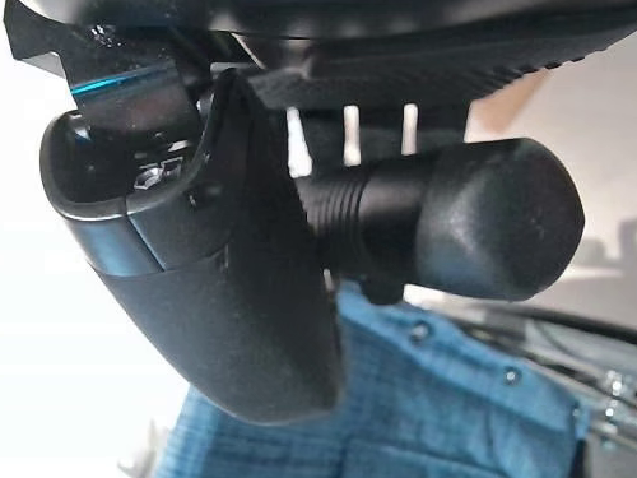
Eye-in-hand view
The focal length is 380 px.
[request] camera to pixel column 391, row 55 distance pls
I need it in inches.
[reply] 2.5 inches.
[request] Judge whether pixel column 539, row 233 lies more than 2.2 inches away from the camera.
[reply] Yes.
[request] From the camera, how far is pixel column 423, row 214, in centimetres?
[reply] 8.3 centimetres.
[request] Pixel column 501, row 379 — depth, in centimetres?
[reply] 32.6 centimetres.
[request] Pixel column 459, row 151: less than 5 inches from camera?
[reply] Yes.
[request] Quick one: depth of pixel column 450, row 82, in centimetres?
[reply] 7.5 centimetres.
